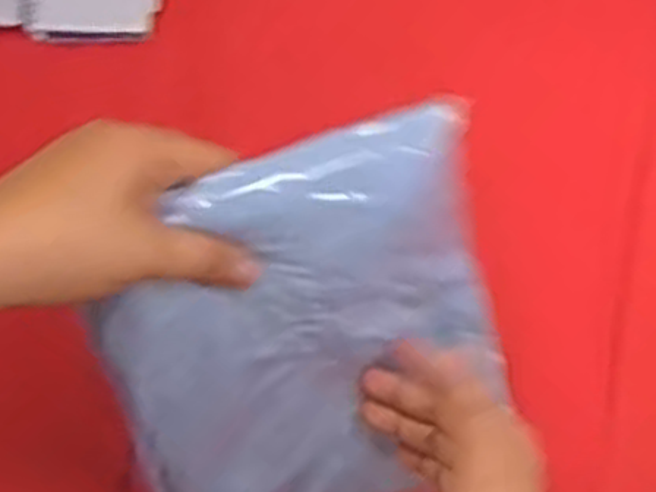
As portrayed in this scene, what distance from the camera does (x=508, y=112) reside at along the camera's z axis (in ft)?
2.403

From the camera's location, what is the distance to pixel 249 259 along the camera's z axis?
1.749 ft

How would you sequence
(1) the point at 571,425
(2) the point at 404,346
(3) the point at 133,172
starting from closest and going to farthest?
(3) the point at 133,172 → (2) the point at 404,346 → (1) the point at 571,425

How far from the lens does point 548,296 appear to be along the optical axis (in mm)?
701

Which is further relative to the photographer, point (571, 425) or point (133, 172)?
point (571, 425)

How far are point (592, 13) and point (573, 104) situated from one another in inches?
2.76

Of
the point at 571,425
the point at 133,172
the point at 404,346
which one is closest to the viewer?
the point at 133,172

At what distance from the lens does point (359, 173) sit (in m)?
0.528

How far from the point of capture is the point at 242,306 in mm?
548

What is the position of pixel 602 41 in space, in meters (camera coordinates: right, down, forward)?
(0.196, -0.147, 0.734)

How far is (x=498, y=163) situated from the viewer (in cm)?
72.2

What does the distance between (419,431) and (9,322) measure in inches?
11.37

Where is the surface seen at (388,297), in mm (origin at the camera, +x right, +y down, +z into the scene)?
(34, 29, 579)

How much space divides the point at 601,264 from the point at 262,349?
258 millimetres

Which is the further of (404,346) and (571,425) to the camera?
(571,425)

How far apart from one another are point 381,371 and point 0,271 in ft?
0.721

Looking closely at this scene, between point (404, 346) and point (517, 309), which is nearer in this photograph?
point (404, 346)

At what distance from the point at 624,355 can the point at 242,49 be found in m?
0.342

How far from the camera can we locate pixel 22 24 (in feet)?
2.521

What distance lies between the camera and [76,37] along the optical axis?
76.5cm

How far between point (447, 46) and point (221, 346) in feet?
1.004

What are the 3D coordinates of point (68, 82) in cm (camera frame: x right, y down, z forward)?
(-17.7, -11.3, 76.2)

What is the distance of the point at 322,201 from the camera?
527 mm
